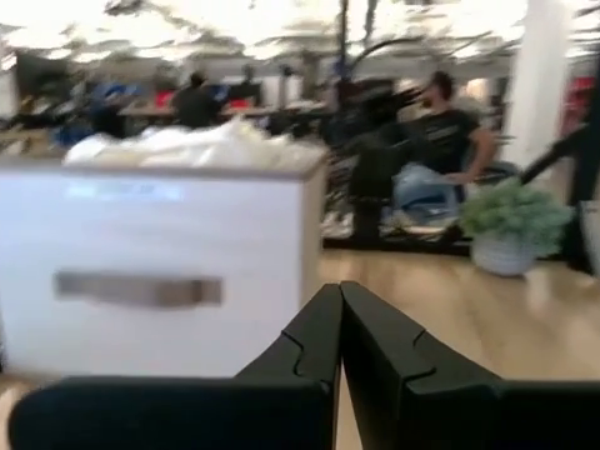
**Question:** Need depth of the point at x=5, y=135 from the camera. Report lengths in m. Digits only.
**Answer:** 3.675

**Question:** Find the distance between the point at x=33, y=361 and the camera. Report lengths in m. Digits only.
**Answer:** 0.386

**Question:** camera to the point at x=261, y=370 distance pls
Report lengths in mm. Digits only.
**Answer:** 60

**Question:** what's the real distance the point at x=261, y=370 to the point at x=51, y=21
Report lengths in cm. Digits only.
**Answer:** 545.3

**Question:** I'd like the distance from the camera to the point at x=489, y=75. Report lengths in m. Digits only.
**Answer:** 4.190

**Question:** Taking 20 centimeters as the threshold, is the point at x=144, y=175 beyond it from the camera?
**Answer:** Yes.

